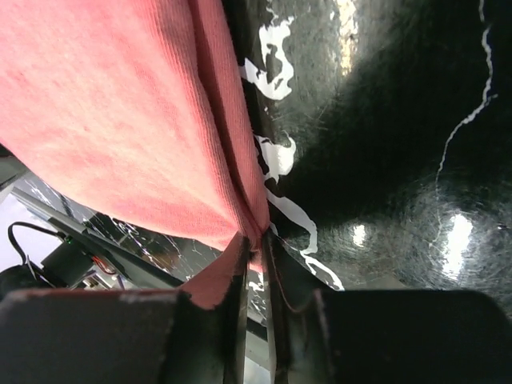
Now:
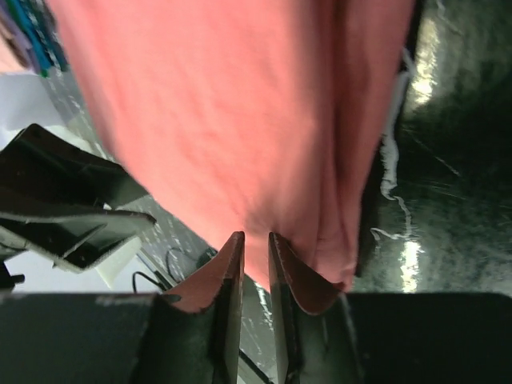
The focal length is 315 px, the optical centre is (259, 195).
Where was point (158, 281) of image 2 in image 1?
[57, 230]
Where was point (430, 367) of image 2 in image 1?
on the gripper
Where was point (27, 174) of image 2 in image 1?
out of view
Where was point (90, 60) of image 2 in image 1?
out of view
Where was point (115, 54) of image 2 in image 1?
out of view
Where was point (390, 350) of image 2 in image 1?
on the gripper
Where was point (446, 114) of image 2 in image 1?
moved
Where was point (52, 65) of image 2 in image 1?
out of view
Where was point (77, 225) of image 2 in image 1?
out of view
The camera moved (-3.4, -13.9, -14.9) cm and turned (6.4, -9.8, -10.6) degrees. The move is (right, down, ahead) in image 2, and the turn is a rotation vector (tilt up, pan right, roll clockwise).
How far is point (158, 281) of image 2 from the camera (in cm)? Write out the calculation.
Same point in image 1: (57, 230)
Lens distortion: small
Corrected for the turn = (57, 230) rotated by (-6.4, 9.8, 10.6) degrees = (118, 231)
Shift in y = 231 - 281 = -50 px
Pixels from centre = 231 - 195 = 36 px
Depth = (focal length · move down - pixels from centre · move ahead) / shift = (315 · (-13.9) - 36 · (-14.9)) / (-50) = (-4378.5 - (-536.4)) / (-50) = -3842.1 / (-50) = 76.8 cm
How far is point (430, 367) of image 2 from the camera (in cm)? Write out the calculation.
Same point in image 1: it moves with the camera, so can't triangulate
Depth by eye ≈ 2.9 cm
